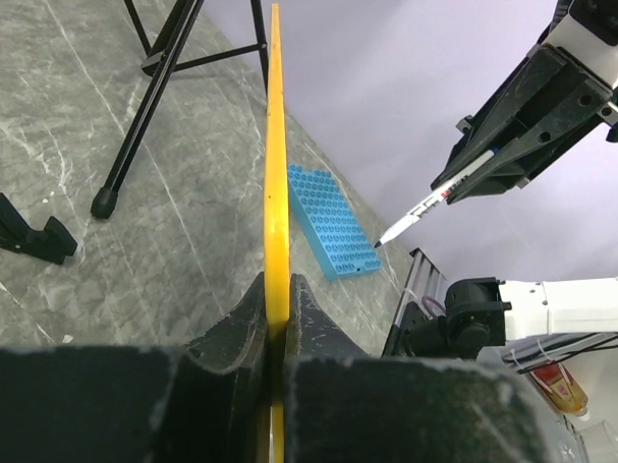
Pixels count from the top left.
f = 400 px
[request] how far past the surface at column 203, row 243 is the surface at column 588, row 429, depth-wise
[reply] 408mm
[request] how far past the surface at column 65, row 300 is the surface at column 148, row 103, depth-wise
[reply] 65mm
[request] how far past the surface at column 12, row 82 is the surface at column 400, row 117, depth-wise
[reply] 375mm
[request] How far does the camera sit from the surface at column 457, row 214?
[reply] 779mm
